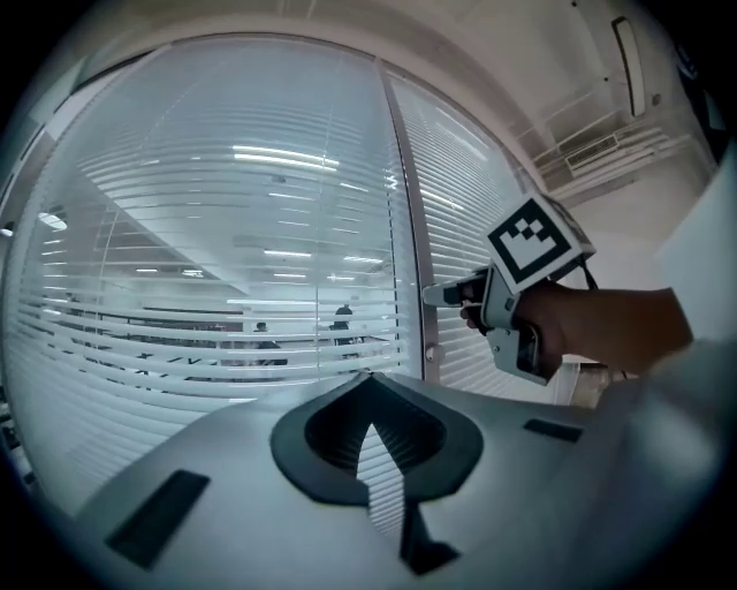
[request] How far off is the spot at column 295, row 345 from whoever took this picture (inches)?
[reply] 7.7 inches
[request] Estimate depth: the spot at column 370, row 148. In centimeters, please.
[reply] 29.0 centimeters
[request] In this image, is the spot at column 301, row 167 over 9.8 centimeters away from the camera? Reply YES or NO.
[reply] YES
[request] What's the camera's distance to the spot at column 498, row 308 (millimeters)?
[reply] 127 millimeters
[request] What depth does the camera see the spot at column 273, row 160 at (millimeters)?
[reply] 209 millimeters
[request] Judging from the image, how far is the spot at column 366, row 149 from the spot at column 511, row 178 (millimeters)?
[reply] 960 millimeters
